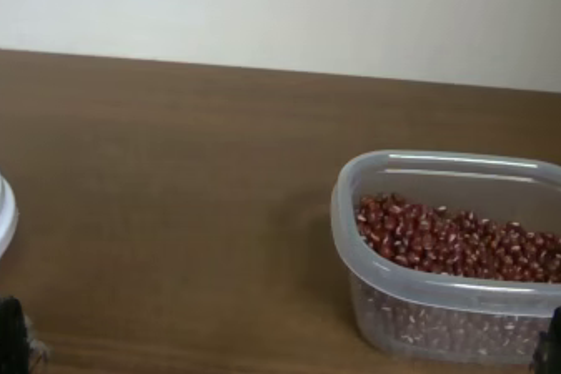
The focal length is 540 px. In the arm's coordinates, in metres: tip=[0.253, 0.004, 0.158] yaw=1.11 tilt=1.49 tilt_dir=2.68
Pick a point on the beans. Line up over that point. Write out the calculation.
Beans: at (460, 240)
Going straight down, the gripper lands: below the image
Error right in the image ≈ 0.107 m
Error up in the image ≈ 0.183 m
Image right, in the arm's axes = (cos(yaw), sin(yaw)) = (cos(1.11), sin(1.11)) = (0.445, 0.896)
Image up, in the arm's axes = (-sin(yaw), cos(yaw)) = (-0.896, 0.445)
Move = error right × image right + error up × image up = 0.107 × (0.445, 0.896) + 0.183 × (-0.896, 0.445) = (-0.116, 0.177) m
New position = tip + move = (0.253, 0.004) + (-0.116, 0.177) = (0.137, 0.181) m
Length of the move = √((-0.116)² + 0.177²) = 0.212 m
Lined up before moving (within 0.02 m)? 0.212 ≥ 0.02, so no
